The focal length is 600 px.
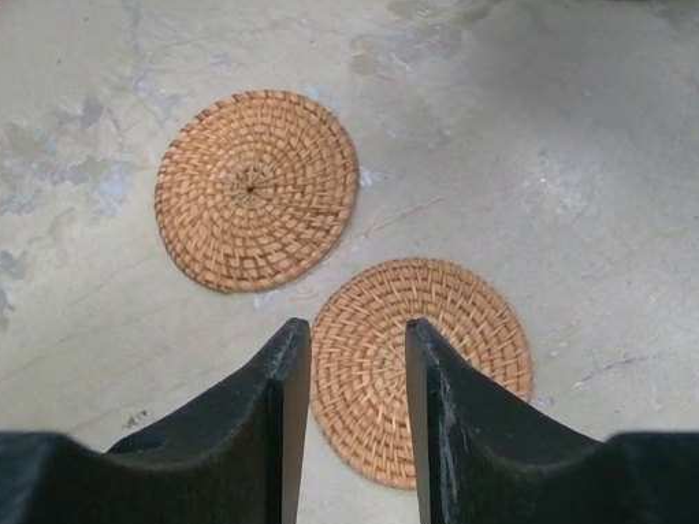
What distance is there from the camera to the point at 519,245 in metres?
0.27

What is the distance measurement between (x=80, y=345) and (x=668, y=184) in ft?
0.96

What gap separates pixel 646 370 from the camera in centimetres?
23.9

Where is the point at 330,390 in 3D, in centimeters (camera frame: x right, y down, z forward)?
(-0.8, 5.7, 26.3)

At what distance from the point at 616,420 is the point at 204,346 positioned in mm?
187

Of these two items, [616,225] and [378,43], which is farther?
[378,43]

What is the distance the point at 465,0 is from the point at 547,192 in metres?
0.11

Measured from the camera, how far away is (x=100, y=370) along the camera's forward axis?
298mm

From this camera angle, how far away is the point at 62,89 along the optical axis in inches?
13.82

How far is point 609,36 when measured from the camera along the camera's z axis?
28.0cm

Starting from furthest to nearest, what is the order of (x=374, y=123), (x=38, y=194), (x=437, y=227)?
1. (x=38, y=194)
2. (x=374, y=123)
3. (x=437, y=227)

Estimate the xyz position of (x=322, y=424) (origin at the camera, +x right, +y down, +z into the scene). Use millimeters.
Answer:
(-12, 72, 262)

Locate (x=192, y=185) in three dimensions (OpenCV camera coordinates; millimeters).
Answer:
(-81, -39, 308)

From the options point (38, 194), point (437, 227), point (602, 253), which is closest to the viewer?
point (602, 253)

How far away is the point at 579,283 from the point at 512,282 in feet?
0.09

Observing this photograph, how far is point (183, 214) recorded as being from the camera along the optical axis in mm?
304

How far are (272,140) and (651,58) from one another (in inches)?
7.27

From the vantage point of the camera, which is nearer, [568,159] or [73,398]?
[568,159]

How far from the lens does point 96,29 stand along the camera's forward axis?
356mm

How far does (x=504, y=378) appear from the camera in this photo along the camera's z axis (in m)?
0.24

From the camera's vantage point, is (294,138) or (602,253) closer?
(602,253)

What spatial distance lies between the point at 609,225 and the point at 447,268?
0.240 ft

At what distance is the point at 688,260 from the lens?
246mm
